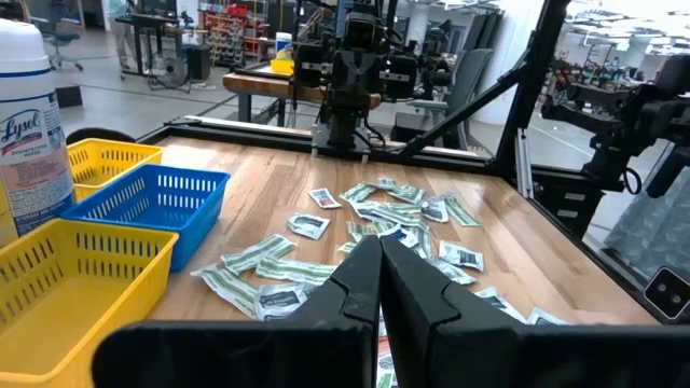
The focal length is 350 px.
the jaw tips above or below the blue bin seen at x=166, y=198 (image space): below
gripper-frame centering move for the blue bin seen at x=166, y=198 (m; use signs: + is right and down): (-0.248, 0.102)
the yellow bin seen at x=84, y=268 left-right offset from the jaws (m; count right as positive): -0.255
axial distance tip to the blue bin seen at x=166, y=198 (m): 0.330
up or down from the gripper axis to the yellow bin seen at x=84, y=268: down
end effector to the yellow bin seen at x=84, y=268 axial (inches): 7.1
